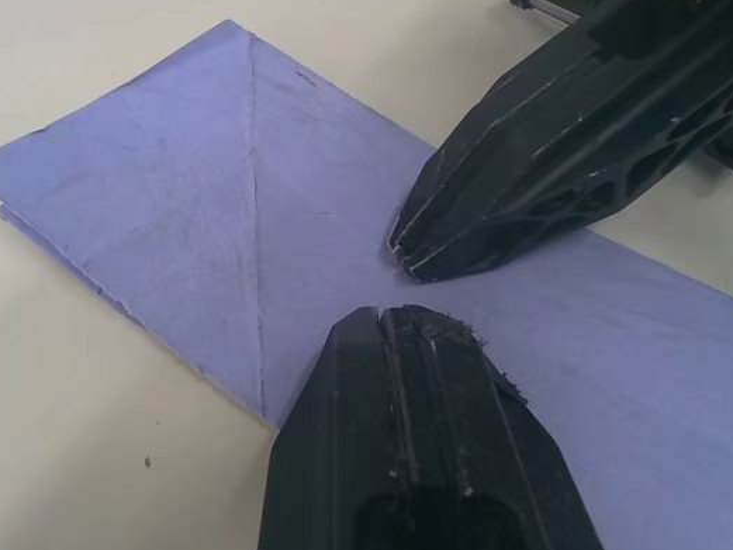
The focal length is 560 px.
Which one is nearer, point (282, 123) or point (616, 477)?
point (616, 477)

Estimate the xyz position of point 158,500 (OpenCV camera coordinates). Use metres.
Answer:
(-0.032, 0.035, 0.084)

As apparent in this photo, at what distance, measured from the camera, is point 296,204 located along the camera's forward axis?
0.364 feet

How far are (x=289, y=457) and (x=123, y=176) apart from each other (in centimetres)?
7.5

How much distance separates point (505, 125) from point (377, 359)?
0.048 meters

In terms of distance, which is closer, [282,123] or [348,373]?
[348,373]

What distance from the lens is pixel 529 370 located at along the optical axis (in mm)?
98

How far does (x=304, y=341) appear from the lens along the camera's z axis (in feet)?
0.314

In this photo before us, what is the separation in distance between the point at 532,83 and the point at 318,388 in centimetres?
6.3

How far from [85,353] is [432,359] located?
6.2 centimetres

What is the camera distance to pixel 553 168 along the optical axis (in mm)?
88

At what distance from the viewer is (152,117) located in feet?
0.394

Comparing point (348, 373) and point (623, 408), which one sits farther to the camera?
point (623, 408)

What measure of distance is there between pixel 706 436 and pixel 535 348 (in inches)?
1.20

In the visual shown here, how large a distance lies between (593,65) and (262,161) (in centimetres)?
6.5

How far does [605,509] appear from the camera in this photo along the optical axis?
3.34 inches

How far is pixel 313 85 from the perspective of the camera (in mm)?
131

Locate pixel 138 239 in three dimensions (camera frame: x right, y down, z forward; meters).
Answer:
(-0.044, -0.007, 0.104)

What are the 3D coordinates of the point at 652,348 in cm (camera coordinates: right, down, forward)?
(5.2, 1.3, 10.1)

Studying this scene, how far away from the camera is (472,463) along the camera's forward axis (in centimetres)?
5.7

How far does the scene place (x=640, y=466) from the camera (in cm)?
8.9
